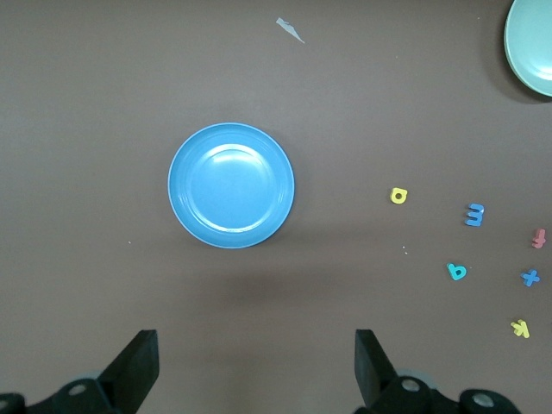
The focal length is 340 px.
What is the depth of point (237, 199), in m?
0.54
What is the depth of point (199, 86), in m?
0.52
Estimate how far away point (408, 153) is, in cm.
54.4
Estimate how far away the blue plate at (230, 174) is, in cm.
53.6
